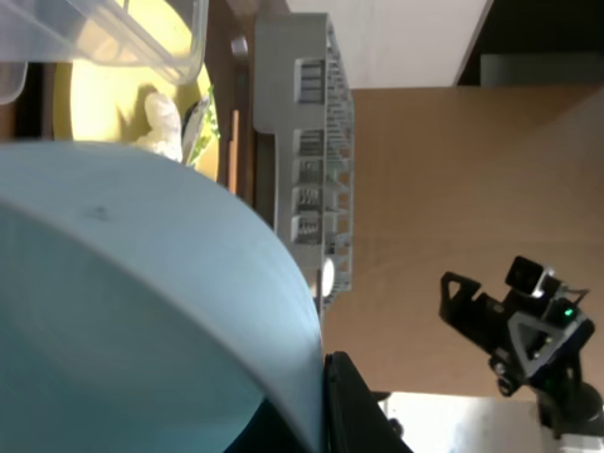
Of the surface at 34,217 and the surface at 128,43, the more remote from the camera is the surface at 128,43.
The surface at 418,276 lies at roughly 41.9in from the camera.
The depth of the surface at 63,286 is 4.9in.
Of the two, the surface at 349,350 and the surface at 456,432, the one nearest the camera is the surface at 349,350.
